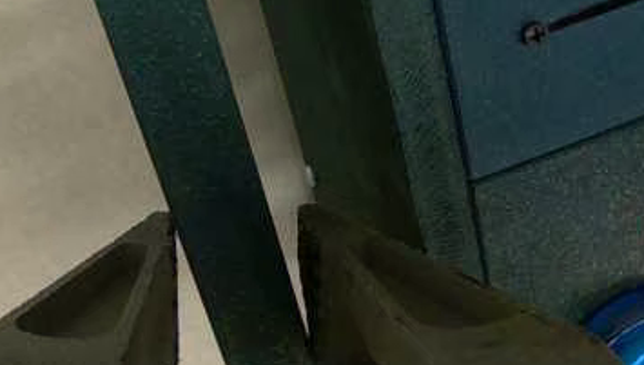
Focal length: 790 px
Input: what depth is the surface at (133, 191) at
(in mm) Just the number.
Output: 212
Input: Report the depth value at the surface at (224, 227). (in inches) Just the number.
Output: 4.7
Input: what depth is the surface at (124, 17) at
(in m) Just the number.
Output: 0.103
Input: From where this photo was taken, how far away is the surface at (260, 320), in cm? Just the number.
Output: 12.9
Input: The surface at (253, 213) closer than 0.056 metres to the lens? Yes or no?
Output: No.
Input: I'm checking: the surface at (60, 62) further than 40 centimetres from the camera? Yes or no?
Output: No.
